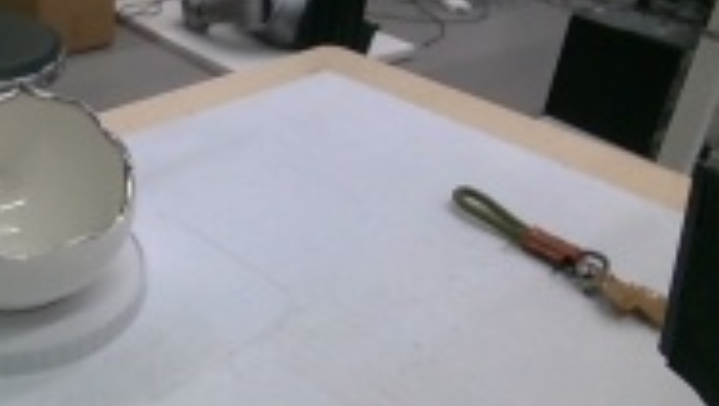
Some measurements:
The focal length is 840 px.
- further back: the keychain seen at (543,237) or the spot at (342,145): the spot at (342,145)
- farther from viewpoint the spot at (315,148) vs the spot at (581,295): the spot at (315,148)
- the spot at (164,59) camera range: 254.8 cm
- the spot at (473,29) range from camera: 331.4 cm
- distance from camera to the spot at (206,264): 54.3 cm
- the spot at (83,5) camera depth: 242.7 cm
